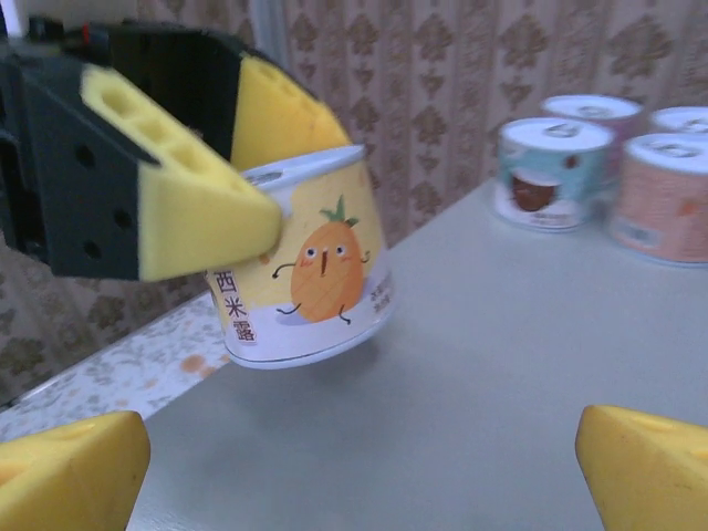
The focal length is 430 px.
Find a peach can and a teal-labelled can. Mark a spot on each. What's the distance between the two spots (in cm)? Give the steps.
Peach can: pixel (659, 212), depth ~ 26.4 cm
Teal-labelled can: pixel (551, 157), depth ~ 28.8 cm
Offset across the image ~ 6.9 cm
Depth offset = 28.8 - 26.4 = 2.4 cm
Distance = sqrt(offset across the image**2 + depth offset**2) = sqrt(6.9**2 + 2.4**2) = 7.3 cm
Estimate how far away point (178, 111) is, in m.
0.188
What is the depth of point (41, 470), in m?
0.066
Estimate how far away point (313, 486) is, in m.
0.164
